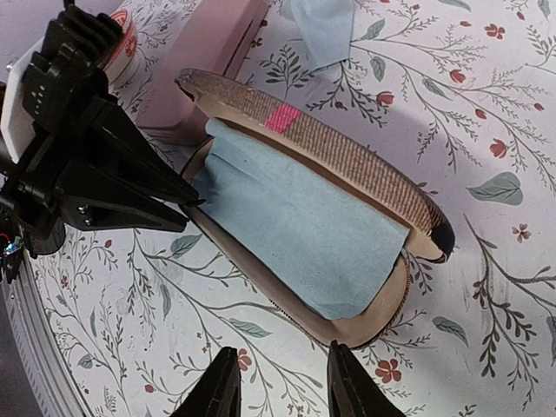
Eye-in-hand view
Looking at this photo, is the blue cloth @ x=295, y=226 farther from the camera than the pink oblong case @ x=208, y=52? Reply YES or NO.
NO
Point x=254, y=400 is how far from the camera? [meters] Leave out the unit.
0.154
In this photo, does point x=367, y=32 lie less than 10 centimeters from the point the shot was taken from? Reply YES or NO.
NO
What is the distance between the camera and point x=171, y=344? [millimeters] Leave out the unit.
187
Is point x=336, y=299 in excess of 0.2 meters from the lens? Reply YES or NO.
NO
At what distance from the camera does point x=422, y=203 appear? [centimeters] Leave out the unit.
9.2
